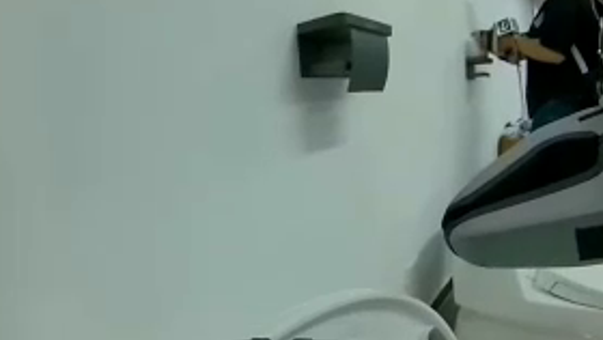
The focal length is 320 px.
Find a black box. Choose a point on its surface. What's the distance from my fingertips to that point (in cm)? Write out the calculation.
Where the fingertips would meet: pixel (294, 328), depth: about 11.0 cm
Black box: pixel (345, 48), depth: about 51.8 cm
Ahead = object depth - fingertip depth = 51.8 - 11.0 = 40.8 cm
Right of the fingertips: about 11.6 cm
Down from the fingertips: about -27.5 cm
Total distance = sqrt(ahead^2 + right^2 + down^2) = sqrt(40.8^2 + 11.6^2 + (-27.5)^2) = 50.6 cm
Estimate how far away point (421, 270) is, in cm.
112.0
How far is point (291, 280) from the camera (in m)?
0.628
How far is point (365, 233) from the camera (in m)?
0.800
